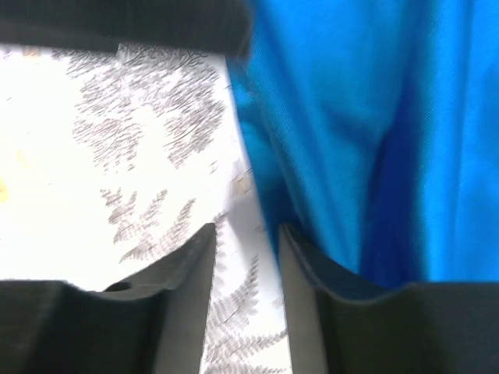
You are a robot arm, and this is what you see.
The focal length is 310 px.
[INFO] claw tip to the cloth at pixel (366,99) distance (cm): 7.9
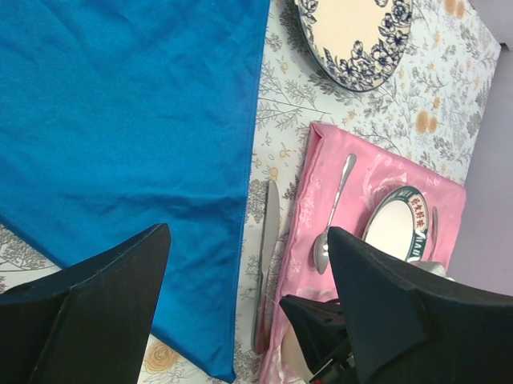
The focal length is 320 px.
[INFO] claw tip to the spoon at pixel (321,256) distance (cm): 29.4
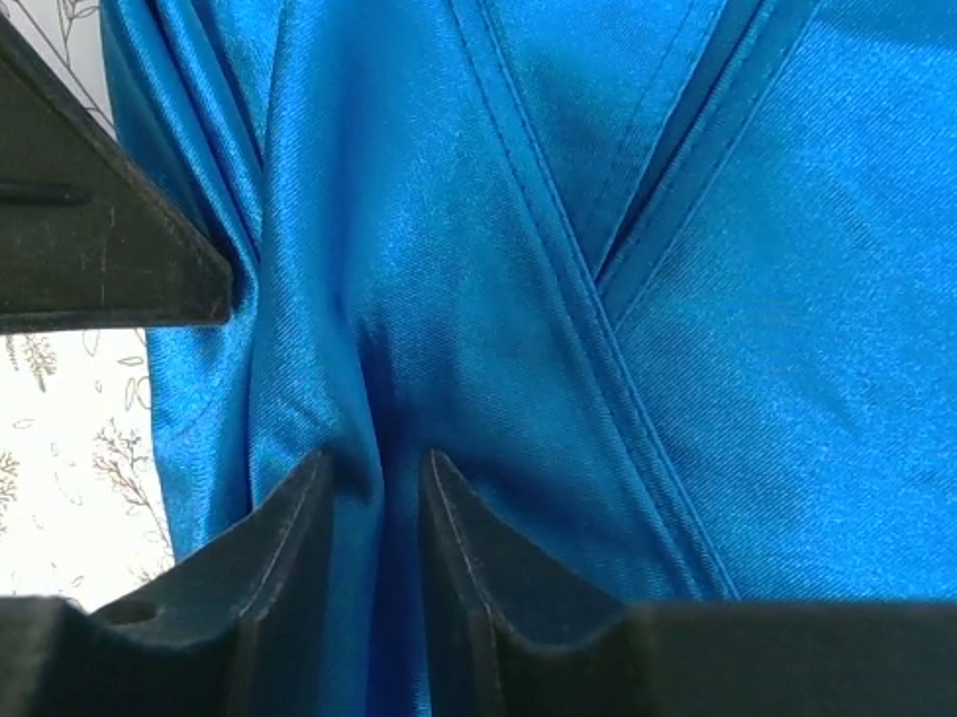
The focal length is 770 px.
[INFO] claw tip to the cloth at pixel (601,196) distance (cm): 6.6
